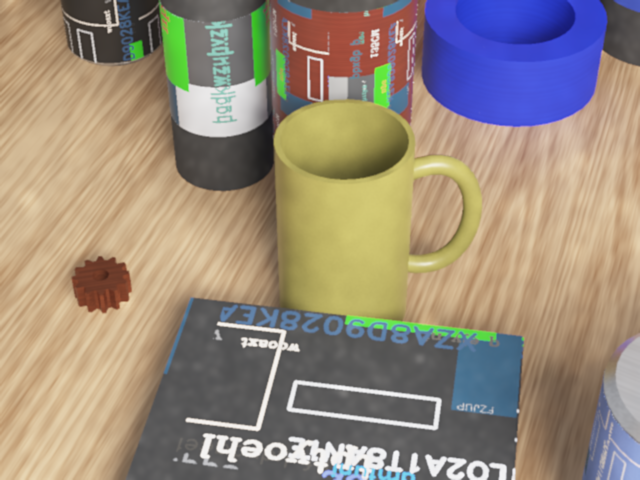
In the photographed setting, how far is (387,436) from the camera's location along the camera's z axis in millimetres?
571

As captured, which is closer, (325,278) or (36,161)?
(325,278)

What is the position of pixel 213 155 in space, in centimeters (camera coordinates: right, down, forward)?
(-6.1, -4.9, 72.9)

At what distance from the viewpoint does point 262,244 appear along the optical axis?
0.711 meters

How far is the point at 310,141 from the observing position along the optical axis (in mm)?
635

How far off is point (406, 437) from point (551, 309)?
0.141m

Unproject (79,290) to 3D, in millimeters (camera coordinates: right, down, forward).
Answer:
(-126, 27, 666)

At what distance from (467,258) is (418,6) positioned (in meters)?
0.268

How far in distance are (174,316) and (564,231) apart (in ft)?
0.740

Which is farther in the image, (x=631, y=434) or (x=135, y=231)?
(x=135, y=231)

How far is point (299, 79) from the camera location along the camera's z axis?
64.5 centimetres

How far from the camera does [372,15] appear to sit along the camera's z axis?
0.615 m

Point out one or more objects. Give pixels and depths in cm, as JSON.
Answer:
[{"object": "mug", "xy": [357, 218], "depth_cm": 59.1}]

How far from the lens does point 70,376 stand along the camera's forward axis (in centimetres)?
63.6

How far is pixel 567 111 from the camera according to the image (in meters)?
0.798

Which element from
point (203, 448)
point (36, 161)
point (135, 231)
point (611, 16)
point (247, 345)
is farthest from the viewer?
point (611, 16)

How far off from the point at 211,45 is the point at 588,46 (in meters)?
0.242

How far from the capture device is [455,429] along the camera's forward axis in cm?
57.4
